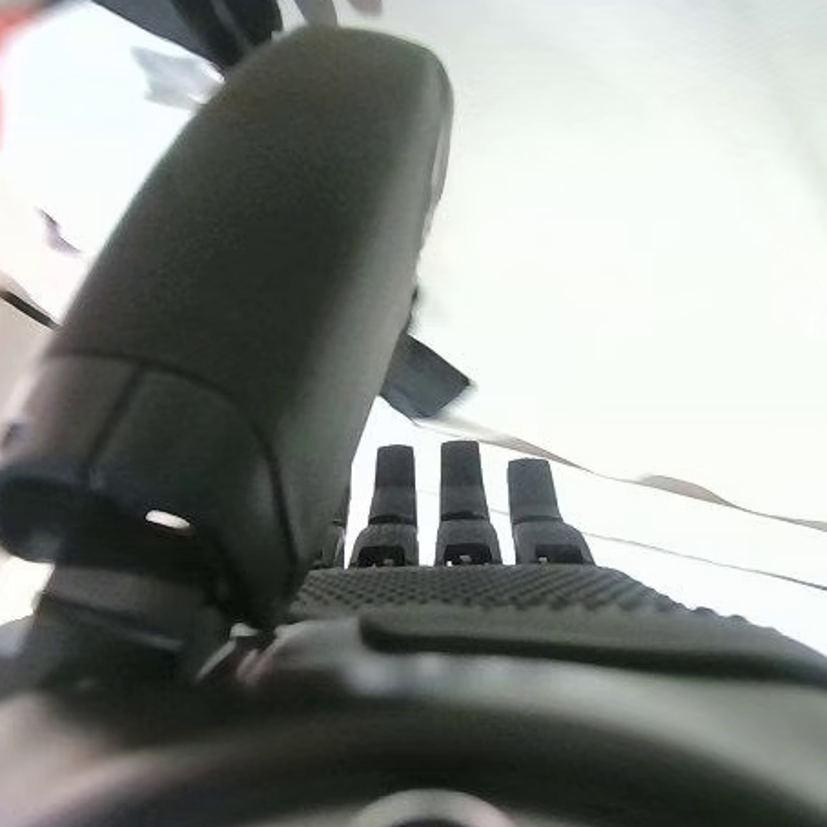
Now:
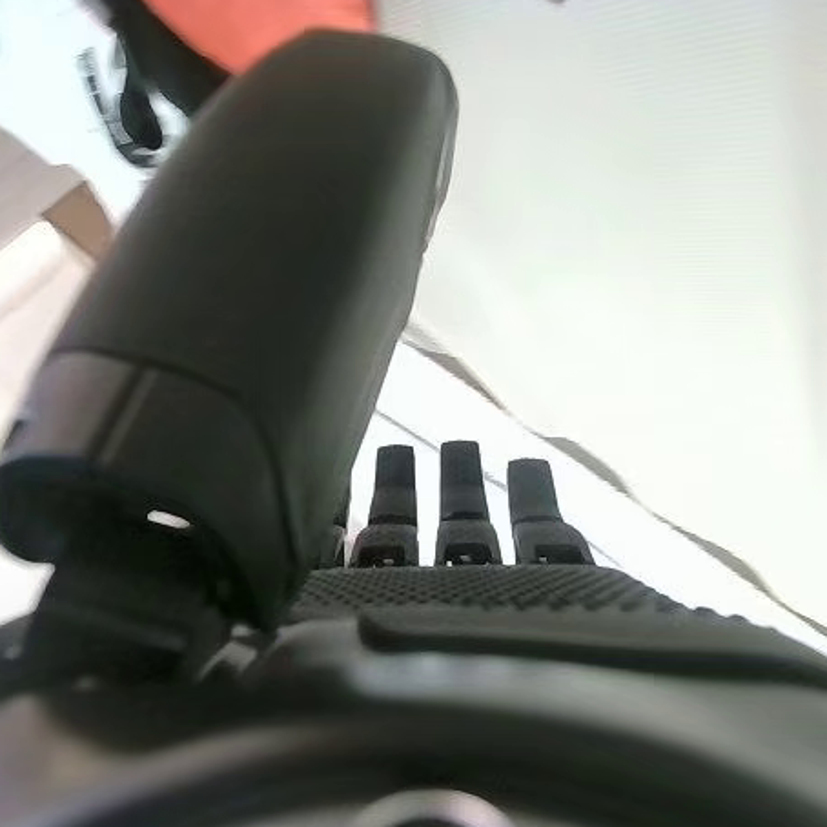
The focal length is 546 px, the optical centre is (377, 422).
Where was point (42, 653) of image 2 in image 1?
on the gripper
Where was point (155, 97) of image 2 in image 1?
hidden
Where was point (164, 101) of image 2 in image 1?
hidden
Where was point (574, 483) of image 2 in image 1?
[695, 539]
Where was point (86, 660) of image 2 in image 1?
on the gripper
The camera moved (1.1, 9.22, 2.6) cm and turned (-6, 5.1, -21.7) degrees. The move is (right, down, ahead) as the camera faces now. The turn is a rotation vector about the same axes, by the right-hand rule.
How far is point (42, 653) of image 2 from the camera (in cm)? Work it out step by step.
Same point in image 1: it moves with the camera, so can't triangulate
Depth by eye ≈ 5.1 cm
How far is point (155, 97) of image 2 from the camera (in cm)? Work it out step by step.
Same point in image 1: hidden, so can't triangulate
Depth by eye ≈ 41.3 cm
